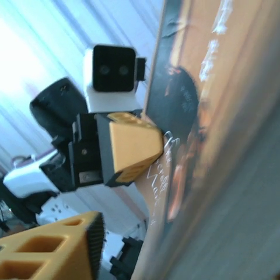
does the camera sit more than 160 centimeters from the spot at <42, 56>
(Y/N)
N

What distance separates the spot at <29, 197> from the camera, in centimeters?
approximately 49.5 centimeters

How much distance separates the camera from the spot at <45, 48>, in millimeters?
approximately 684 millimeters

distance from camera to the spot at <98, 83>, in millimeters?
approximately 211 millimeters

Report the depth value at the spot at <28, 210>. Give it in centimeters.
approximately 49.4 centimeters

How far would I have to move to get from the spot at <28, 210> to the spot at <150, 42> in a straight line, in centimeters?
approximately 56.0 centimeters

